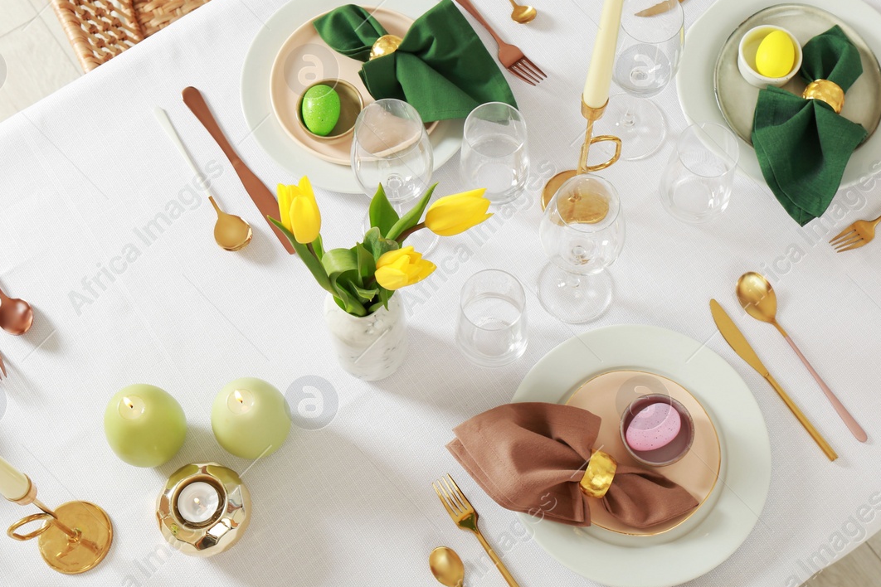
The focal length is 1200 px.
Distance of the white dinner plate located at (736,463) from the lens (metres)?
Estimated at 1.204 m.
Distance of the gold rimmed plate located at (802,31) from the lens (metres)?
Estimated at 1.335 m.
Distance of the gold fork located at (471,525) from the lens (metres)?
Estimated at 1.196 m.
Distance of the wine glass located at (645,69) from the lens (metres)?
Estimated at 1.336 m.
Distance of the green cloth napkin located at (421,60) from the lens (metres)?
Estimated at 1.285 m.
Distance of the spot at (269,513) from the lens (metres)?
Estimated at 1.207 m.
